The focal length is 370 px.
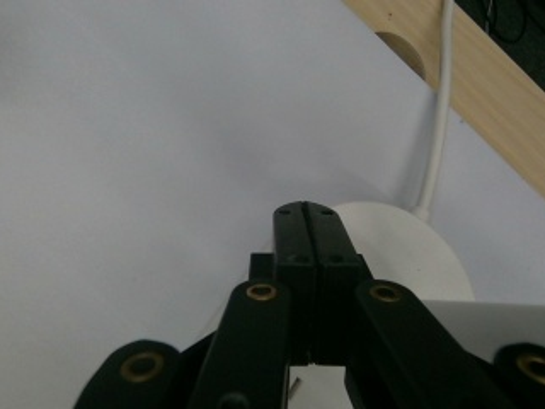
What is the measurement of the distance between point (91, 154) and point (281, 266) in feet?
0.383

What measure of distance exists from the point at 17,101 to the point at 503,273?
0.251 metres

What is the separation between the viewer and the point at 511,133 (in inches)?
9.22

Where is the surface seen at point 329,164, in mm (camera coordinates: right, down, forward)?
(29, -20, 187)

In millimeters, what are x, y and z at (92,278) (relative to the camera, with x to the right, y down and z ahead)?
(-72, 30, 147)

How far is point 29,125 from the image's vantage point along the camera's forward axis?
15.2 cm

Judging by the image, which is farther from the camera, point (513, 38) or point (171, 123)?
point (513, 38)

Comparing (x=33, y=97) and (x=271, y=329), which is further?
(x=33, y=97)

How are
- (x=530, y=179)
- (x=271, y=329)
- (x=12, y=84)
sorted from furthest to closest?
(x=530, y=179) → (x=12, y=84) → (x=271, y=329)

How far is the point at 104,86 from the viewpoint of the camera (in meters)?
0.164

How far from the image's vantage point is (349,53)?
0.206m

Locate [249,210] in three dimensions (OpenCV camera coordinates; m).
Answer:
(-0.011, 0.003, 0.171)

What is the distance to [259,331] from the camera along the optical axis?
0.061m

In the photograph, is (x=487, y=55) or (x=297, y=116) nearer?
(x=297, y=116)

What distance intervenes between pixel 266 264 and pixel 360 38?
6.63 inches

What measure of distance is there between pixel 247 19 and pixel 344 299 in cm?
16.5

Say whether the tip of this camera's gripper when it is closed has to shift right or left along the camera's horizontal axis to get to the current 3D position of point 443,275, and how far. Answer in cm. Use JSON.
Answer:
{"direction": "right", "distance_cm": 7.1}

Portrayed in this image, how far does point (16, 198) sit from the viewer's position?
0.145m

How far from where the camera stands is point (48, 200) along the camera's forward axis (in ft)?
0.486

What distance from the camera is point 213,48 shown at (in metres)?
0.183

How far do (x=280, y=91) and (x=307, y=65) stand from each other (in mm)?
23

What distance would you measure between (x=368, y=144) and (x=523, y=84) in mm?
134

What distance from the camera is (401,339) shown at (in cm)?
5.9

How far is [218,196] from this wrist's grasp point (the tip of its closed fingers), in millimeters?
64

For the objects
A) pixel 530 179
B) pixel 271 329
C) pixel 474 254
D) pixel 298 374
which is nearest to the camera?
pixel 271 329

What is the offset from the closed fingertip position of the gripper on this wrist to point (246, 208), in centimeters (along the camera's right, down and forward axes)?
(-1.8, -0.4, 5.8)

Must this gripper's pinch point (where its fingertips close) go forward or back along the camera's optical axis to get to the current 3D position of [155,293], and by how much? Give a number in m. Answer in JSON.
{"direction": "forward", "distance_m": 0.039}
